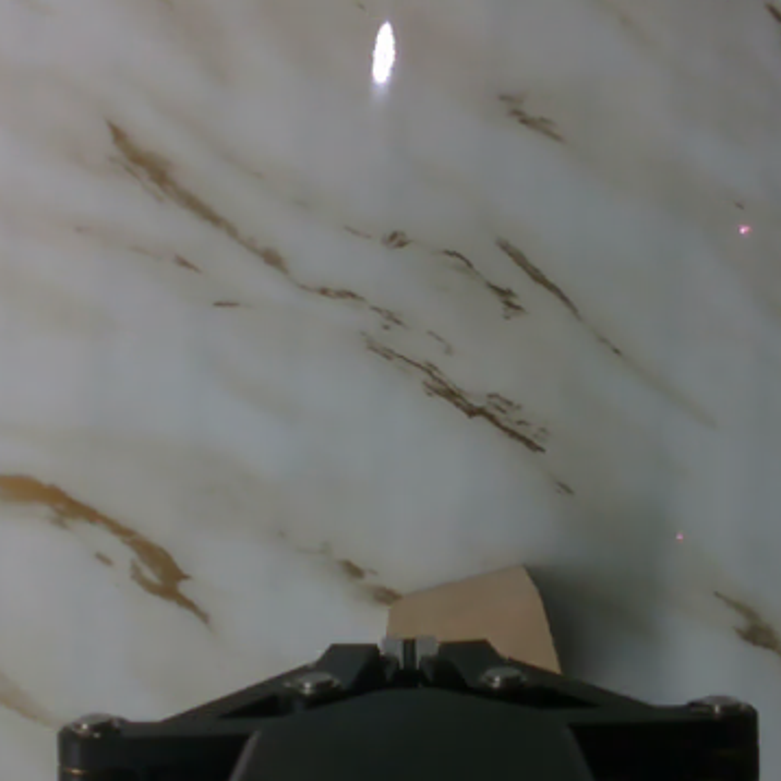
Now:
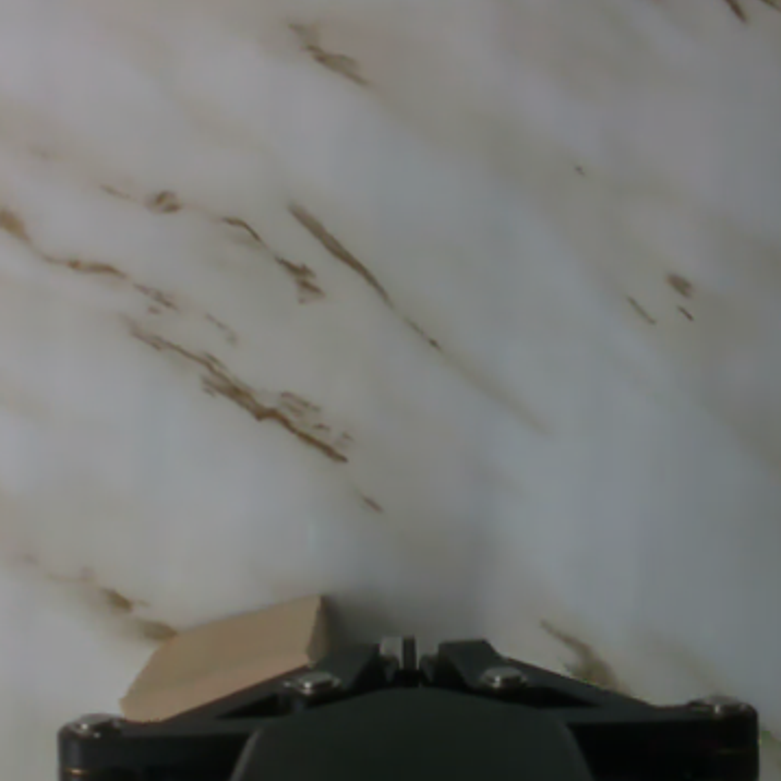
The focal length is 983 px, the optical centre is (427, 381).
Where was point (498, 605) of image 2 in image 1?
[676, 576]
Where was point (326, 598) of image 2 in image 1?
[529, 568]
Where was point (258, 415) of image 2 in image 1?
[469, 413]
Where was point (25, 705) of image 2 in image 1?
[273, 662]
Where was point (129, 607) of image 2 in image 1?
[362, 575]
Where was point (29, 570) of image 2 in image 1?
[280, 544]
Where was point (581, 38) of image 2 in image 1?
[736, 101]
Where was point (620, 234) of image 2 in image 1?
[773, 260]
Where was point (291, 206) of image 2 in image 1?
[498, 240]
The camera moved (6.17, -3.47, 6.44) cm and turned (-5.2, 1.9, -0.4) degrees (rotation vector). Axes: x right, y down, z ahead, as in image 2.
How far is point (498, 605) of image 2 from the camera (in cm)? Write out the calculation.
Match in image 1: (676, 576)
Lens distortion: small
With the camera's turn undone = (676, 576) rotated by (5.2, -1.9, 0.4) degrees = (637, 485)
Disparity in x = 637 - 498 = 139 px
Pixels from centre = 637 - 427 = 210 px
Depth = (focal length * move right - pixels from centre * move ahead) / disparity = (983 * 6.17 - 210 * 6.44) / 139 = (6065.11 - 1352.4) / 139 = 4712.71 / 139 = 33.9 cm
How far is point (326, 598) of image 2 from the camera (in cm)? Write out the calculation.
Match in image 1: (529, 568)
Lens distortion: small
With the camera's turn undone = (529, 568) rotated by (5.2, -1.9, 0.4) degrees = (494, 477)
Disparity in x = 494 - 326 = 168 px
Pixels from centre = 494 - 427 = 67 px
Depth = (focal length * move right - pixels from centre * move ahead) / disparity = (983 * 6.17 - 67 * 6.44) / 168 = (6065.11 - 431.48) / 168 = 5633.63 / 168 = 33.5 cm
